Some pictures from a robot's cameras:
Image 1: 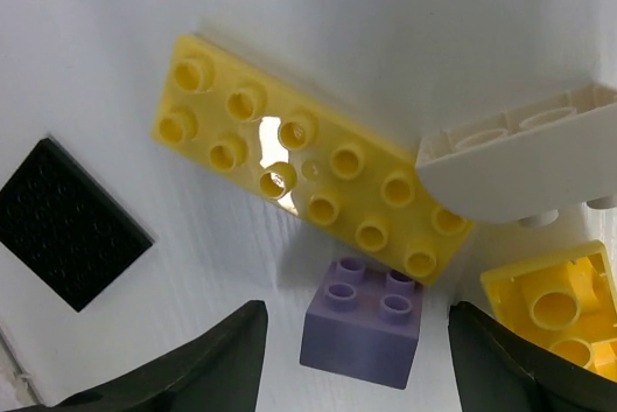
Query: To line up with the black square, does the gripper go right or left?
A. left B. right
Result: A
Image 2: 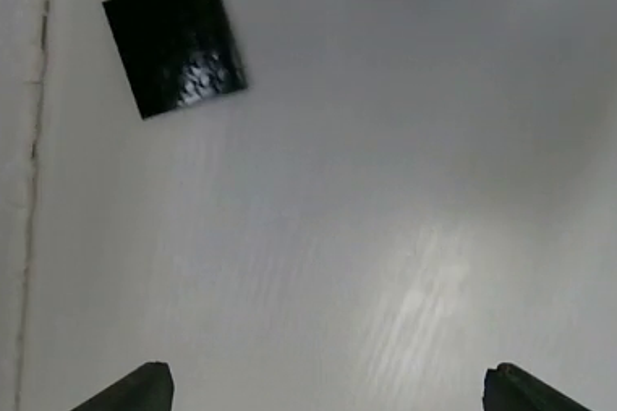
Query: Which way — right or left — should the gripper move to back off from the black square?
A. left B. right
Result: B
